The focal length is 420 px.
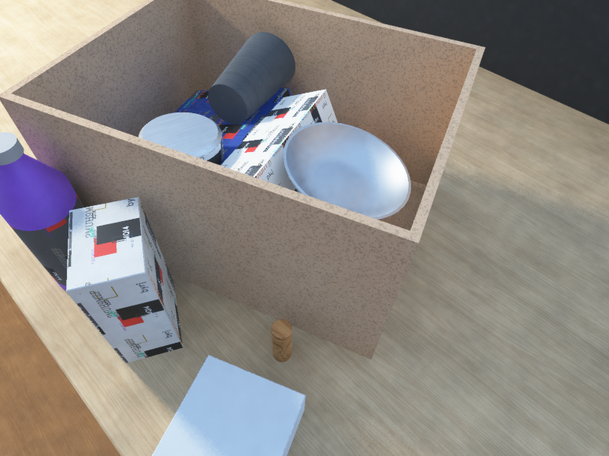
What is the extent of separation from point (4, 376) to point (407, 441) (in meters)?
1.28

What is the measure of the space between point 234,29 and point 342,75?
0.16 meters

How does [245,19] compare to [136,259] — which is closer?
[136,259]

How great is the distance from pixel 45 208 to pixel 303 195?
0.26 metres

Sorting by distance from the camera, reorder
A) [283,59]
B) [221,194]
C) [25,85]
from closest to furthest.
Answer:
[221,194] → [25,85] → [283,59]

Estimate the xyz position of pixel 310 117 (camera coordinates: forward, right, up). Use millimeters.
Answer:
(476, 6, 125)

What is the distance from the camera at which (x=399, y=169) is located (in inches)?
18.19

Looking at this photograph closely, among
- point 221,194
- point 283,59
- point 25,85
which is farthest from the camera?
point 283,59

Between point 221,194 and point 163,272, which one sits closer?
point 221,194

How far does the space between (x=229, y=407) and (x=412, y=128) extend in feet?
1.37

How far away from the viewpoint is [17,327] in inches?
51.96

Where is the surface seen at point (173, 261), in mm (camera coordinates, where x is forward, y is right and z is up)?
(499, -154, -39)

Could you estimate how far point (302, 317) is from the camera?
465mm

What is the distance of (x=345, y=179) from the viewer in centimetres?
46.3

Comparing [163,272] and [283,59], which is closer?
[163,272]

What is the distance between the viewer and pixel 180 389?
0.45 meters

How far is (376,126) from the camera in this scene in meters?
0.60

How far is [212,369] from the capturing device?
1.342 ft

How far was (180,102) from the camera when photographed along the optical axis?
2.105 ft

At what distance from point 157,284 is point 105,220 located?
75 mm

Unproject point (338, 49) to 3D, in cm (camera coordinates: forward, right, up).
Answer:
(53.8, 4.3, 22.7)

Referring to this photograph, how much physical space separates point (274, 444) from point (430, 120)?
1.402 feet

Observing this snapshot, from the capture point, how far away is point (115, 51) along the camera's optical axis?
491 millimetres
